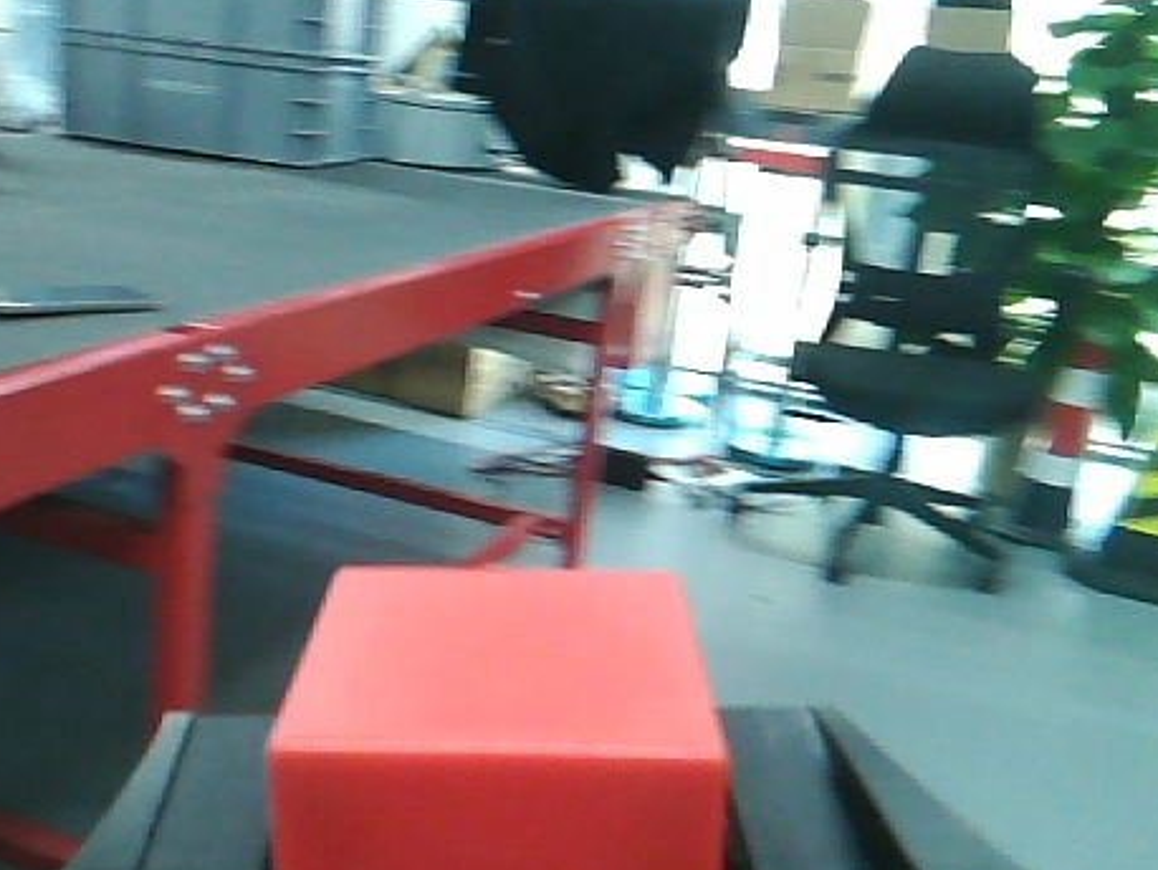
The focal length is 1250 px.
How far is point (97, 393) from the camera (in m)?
1.03
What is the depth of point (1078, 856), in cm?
205.0
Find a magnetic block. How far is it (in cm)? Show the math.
Location: (499, 754)
Opposite edges: (274, 834), (721, 834)
Size in the image = 721 − 274 = 447 px
Real size ≈ 3.4 cm
Depth = focal length × real size / size in the image = 1250 × 3.4 / 447 = 9.5 cm
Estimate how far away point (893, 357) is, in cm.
301.2
